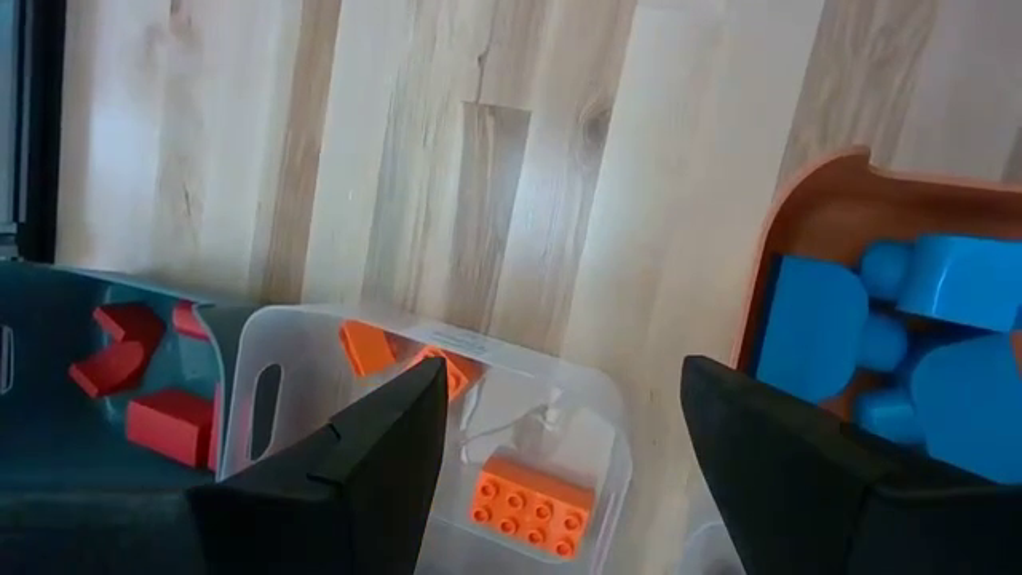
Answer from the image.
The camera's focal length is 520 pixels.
if the fingers only open to 2 cm, is the smooth red block at (107, 374) narrow enough for them? Reply YES or NO.
NO
In the picture, would the smooth red block at (107, 374) be moved right or left to get to the orange block at (530, 505)?
right
Is a gripper opening of 2.4 cm too small to fit around the orange block at (530, 505)? Reply YES or NO.
YES
To place the orange block at (530, 505) at the smooth red block at (107, 374), would a person move it down or up in the picture?
up
